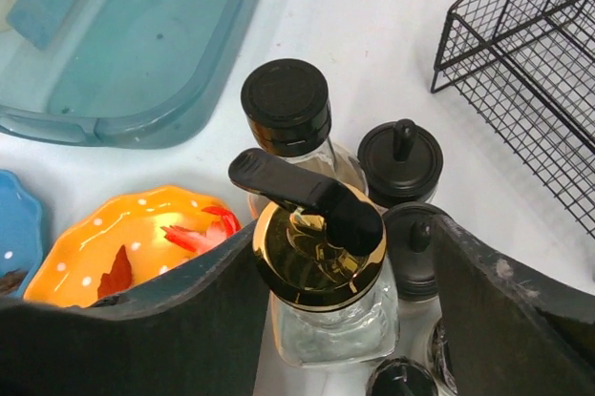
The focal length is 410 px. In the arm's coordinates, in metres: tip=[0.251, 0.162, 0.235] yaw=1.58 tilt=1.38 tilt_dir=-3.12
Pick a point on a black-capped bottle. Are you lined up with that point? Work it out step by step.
Black-capped bottle: pixel (285, 106)
Spot straight below the gripper: (365, 326)
Gap right in the image ≈ -0.022 m
Gap up in the image ≈ 0.033 m
Image right, in the arm's axes = (cos(yaw), sin(yaw)) = (cos(1.58), sin(1.58)) = (-0.009, 1.000)
Image up, in the arm's axes = (-sin(yaw), cos(yaw)) = (-1.000, -0.009)
Move = gap right * image right + gap up * image up = -0.022 * (-0.009, 1.000) + 0.033 * (-1.000, -0.009) = (-0.033, -0.022) m
Goal = tip + move = (0.251, 0.162) + (-0.033, -0.022) = (0.218, 0.140) m
Distance to move = sqrt((-0.033)^2 + (-0.022)^2) = 0.040 m
Lined up (within 0.02 m)? 0.040 >= 0.02, so no
